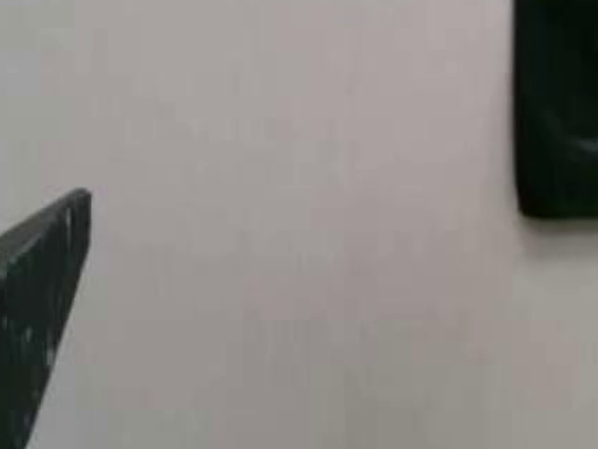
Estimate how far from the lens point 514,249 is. I'd estimate 42.1 centimeters.
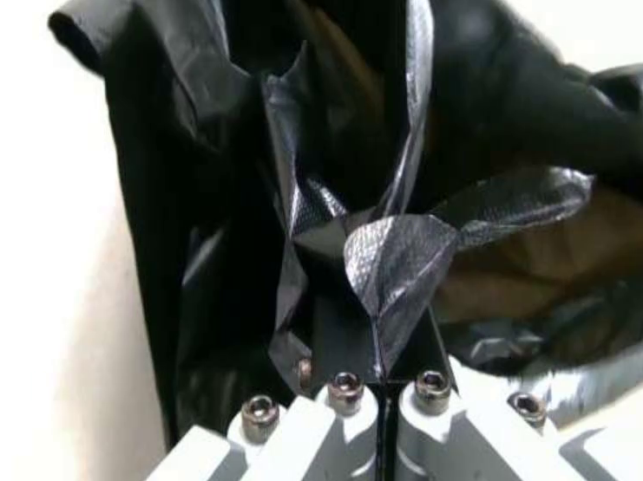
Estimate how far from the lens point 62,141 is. I'd estimate 23.5 centimeters.
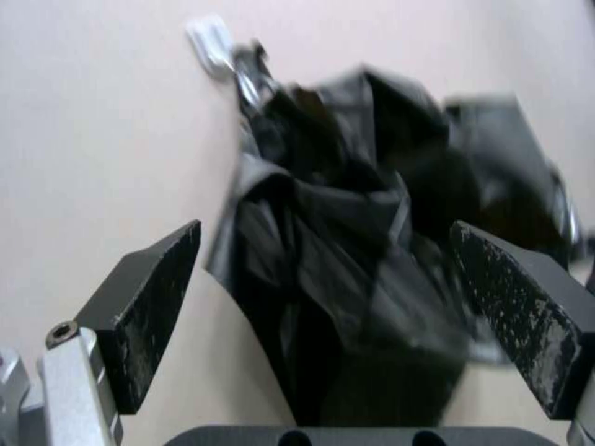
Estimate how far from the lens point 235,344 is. I'd estimate 29.0 centimeters.
